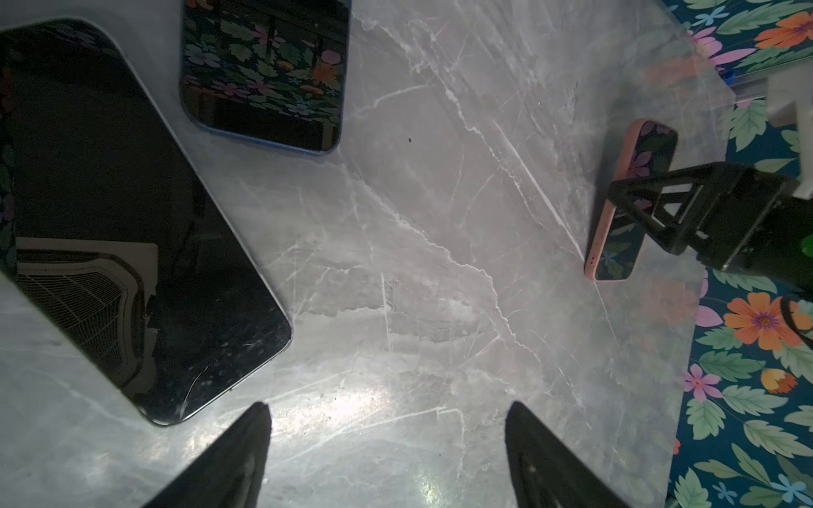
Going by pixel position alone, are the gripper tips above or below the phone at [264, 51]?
The gripper tips appear below the phone at [264, 51] in the photo.

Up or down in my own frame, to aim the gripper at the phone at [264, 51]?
Move the gripper up.

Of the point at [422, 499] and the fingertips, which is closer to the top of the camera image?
The fingertips are nearer the top of the camera image than the point at [422, 499].

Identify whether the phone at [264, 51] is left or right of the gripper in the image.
I'm going with left.

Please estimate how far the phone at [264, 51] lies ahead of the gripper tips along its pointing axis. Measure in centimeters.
I'd say 9.1 centimeters.

